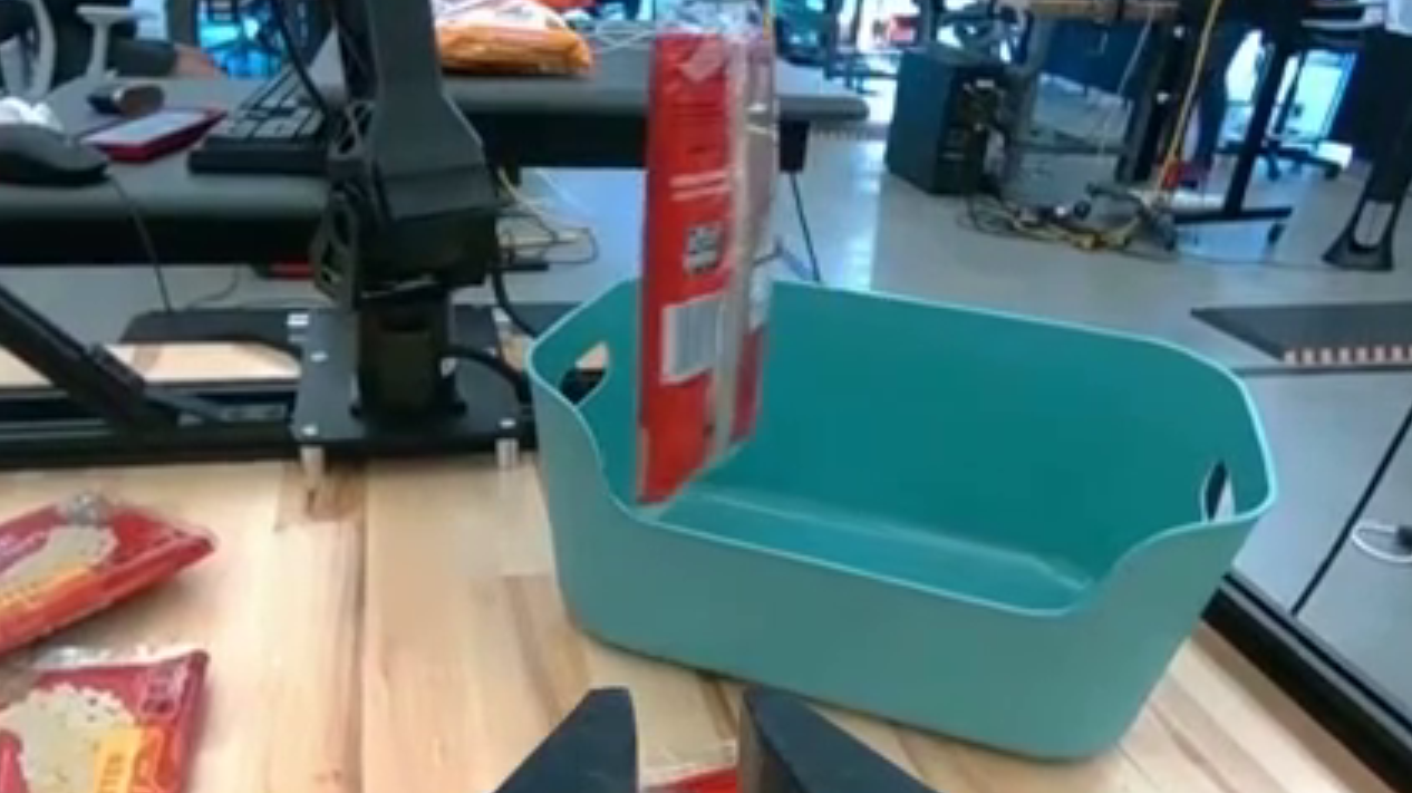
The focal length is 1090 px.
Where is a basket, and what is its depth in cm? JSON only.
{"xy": [938, 537], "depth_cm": 54.4}
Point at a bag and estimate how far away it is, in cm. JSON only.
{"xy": [697, 252], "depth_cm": 37.8}
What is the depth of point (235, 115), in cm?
95.8
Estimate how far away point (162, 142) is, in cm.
91.6
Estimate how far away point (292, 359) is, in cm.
70.4
